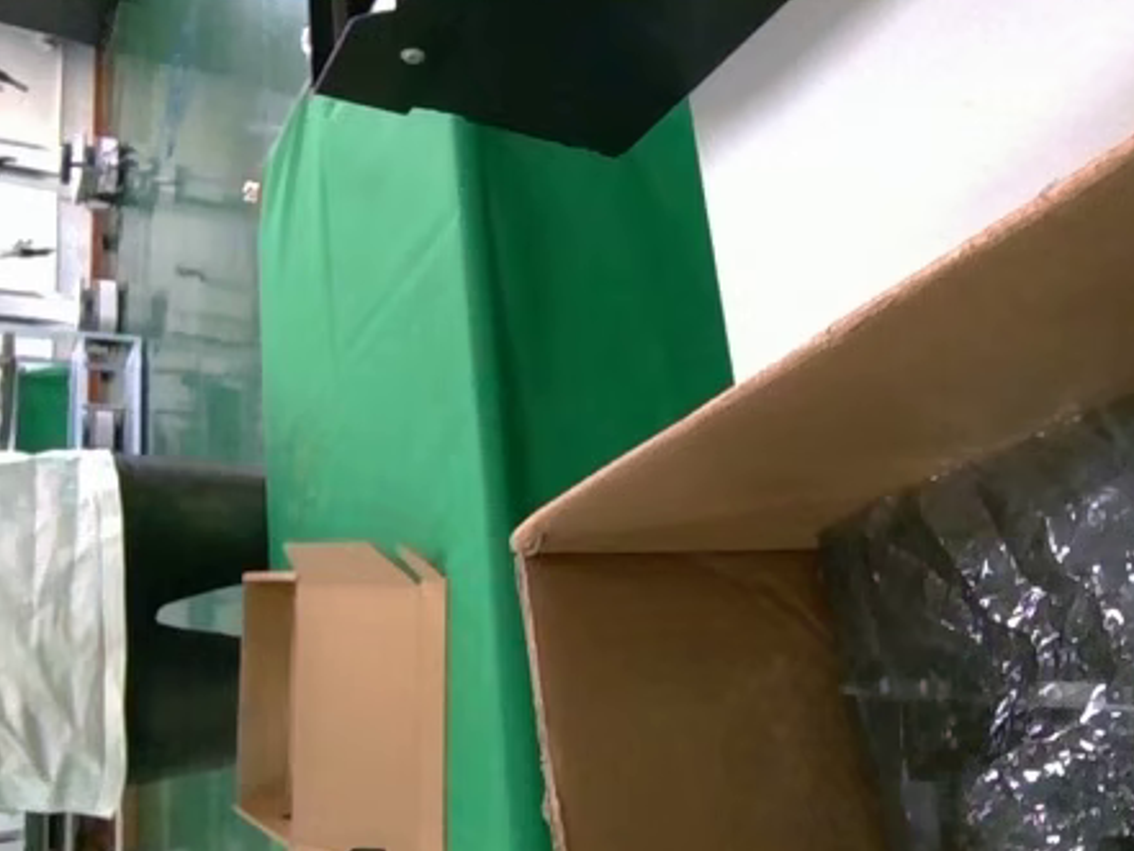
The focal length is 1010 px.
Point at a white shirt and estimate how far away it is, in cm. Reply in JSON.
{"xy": [9, 569], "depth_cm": 99.1}
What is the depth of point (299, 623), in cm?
92.9
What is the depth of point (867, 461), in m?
0.263
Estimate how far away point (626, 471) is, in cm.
24.2
